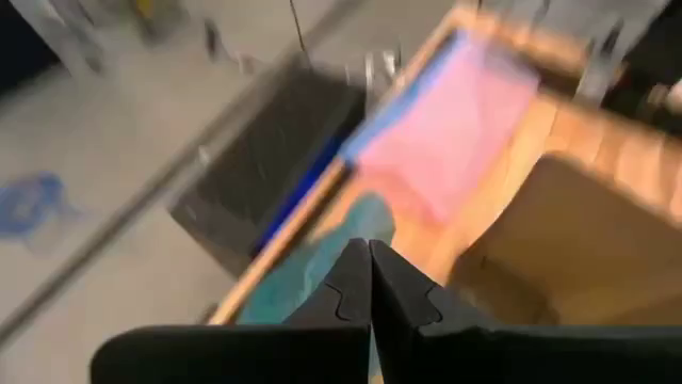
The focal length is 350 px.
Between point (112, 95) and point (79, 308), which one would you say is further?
point (112, 95)

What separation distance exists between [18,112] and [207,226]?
5.954 feet

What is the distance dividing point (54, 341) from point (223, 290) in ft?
2.01

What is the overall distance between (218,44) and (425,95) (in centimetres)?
178.8

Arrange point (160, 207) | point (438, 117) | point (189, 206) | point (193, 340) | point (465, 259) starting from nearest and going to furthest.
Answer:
point (193, 340)
point (465, 259)
point (438, 117)
point (189, 206)
point (160, 207)

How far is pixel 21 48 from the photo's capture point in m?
1.78

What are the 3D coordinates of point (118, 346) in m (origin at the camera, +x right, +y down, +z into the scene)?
(-0.023, 0.015, 0.034)

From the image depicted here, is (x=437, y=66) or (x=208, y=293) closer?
(x=437, y=66)

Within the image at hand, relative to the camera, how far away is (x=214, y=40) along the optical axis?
6.731ft

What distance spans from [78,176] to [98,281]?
0.57m

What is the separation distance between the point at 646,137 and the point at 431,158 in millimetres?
433

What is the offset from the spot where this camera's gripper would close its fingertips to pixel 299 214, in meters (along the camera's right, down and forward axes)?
(-0.083, 0.013, 0.468)

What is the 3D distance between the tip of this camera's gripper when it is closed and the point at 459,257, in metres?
0.47

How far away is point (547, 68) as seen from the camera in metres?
0.73

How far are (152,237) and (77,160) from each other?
63.4cm

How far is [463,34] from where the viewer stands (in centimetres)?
73.9

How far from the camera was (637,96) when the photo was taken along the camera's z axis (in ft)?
2.08

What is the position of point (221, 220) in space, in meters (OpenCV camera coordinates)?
(-0.287, 0.058, 0.807)

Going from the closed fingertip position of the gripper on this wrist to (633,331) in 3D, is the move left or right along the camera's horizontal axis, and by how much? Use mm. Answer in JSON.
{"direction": "right", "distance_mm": 20}

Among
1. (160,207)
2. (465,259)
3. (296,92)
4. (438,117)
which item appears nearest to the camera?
(465,259)

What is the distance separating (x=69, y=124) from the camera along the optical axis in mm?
1768

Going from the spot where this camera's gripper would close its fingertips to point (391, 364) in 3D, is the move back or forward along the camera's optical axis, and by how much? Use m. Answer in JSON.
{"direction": "back", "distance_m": 0.030}

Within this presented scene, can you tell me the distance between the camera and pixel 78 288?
133.1 cm

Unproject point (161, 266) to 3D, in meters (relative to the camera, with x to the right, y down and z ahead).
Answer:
(-0.726, 0.280, 1.367)

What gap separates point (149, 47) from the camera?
205.2 centimetres

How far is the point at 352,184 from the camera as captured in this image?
0.61 m
